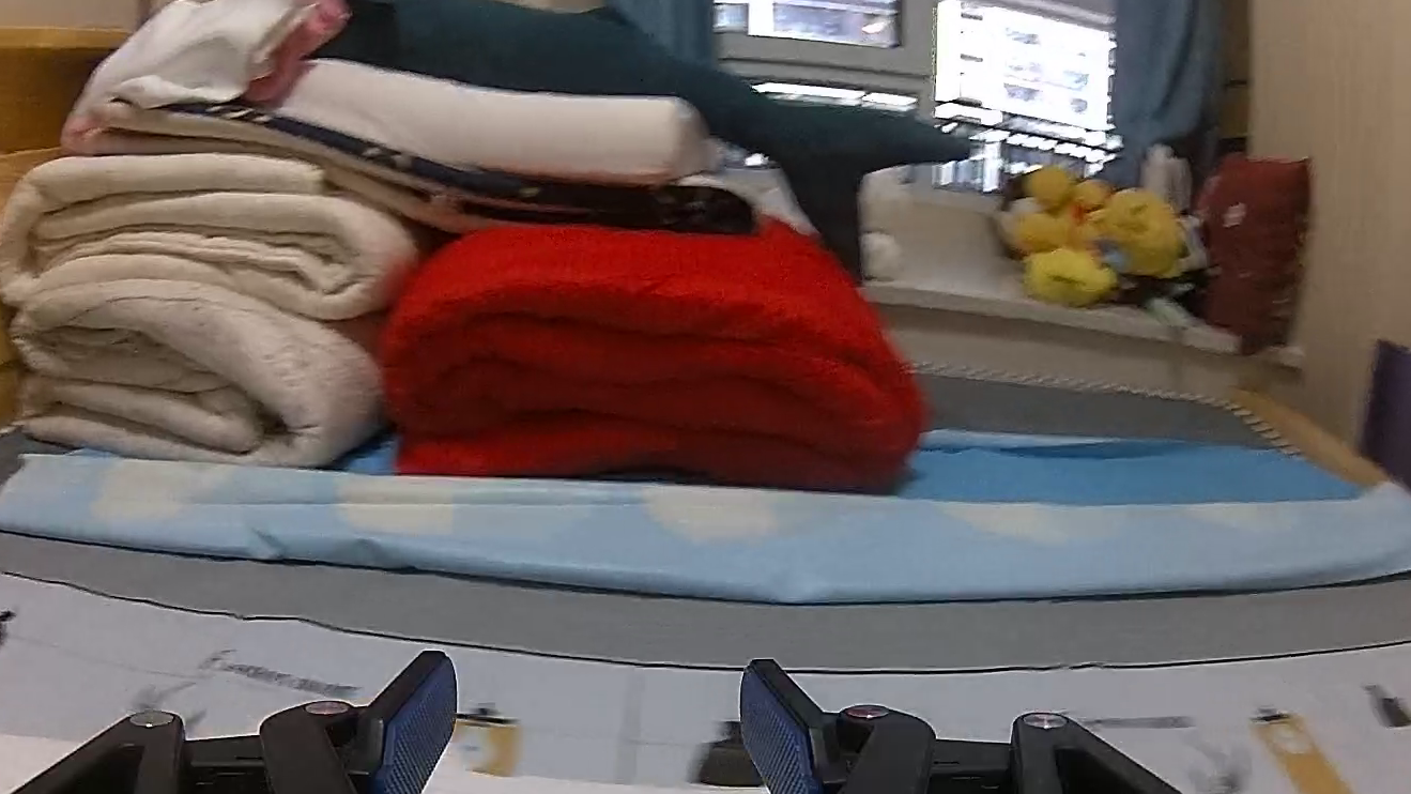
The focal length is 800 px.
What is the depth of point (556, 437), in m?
0.829
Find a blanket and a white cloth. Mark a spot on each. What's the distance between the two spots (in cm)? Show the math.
Blanket: pixel (532, 353), depth ≈ 77.9 cm
White cloth: pixel (139, 367), depth ≈ 84.6 cm
Difference in the image plane ≈ 48.8 cm
Depth difference = 84.6 - 77.9 = 6.7 cm
Straight-line distance = sqrt(difference in the image plane^2 + depth difference^2) = sqrt(48.8^2 + 6.7^2) = 49.3 cm
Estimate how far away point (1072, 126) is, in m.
1.768
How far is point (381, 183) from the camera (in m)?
0.841
